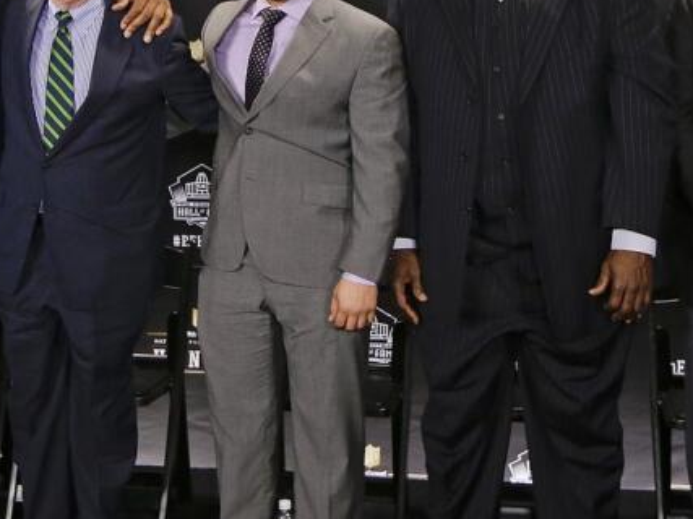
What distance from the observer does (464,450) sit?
3.14 metres

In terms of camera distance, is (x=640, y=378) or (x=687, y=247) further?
(x=640, y=378)

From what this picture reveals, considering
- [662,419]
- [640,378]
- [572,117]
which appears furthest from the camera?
[640,378]

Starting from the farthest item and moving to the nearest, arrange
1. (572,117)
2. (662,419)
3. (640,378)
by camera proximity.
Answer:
(640,378) → (662,419) → (572,117)

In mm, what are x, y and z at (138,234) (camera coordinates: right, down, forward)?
(-473, -58, 3170)

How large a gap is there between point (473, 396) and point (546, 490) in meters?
0.28

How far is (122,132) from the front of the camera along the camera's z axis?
3136 millimetres

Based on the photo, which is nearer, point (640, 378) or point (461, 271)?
point (461, 271)

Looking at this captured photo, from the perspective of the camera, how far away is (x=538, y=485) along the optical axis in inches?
125

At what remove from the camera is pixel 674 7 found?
10.2 feet

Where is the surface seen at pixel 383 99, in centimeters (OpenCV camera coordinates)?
(8, -34, 297)

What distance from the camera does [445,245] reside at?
9.94 feet

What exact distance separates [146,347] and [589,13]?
213 centimetres

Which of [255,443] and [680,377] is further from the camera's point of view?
[680,377]

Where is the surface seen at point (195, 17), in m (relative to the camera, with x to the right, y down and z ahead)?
(-0.46, -0.75, 4.27)

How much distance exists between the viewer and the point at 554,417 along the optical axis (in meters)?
3.10

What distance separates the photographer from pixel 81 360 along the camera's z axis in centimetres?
320

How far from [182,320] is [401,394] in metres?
0.63

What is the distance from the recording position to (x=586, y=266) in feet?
9.85

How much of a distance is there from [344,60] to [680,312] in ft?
4.66

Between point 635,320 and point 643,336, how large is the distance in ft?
4.31

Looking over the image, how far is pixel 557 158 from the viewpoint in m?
2.96

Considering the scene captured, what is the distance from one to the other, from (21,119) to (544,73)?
117 cm
